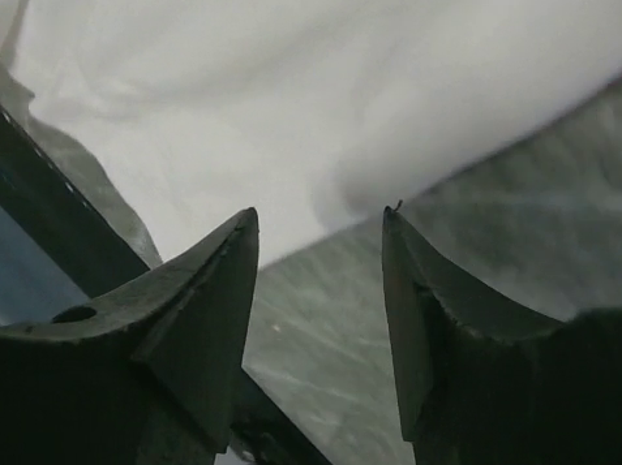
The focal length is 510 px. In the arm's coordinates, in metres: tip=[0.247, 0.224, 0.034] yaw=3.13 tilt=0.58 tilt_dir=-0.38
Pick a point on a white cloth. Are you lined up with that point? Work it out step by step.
White cloth: pixel (297, 34)
Going straight down, the gripper lands at: (360, 174)
Error right in the picture ≈ -0.022 m
Error up in the picture ≈ 0.044 m
Picture right, in the arm's axes = (cos(yaw), sin(yaw)) = (cos(3.13), sin(3.13)) = (-1.000, 0.012)
Picture up, in the arm's axes = (-sin(yaw), cos(yaw)) = (-0.012, -1.000)
Move = error right * picture right + error up * picture up = -0.022 * (-1.000, 0.012) + 0.044 * (-0.012, -1.000) = (0.021, -0.044) m
Goal = tip + move = (0.247, 0.224) + (0.021, -0.044) = (0.268, 0.180) m
Distance to move = sqrt(0.021^2 + (-0.044)^2) = 0.049 m
Lined up (within 0.02 m)? 0.049 >= 0.02, so no
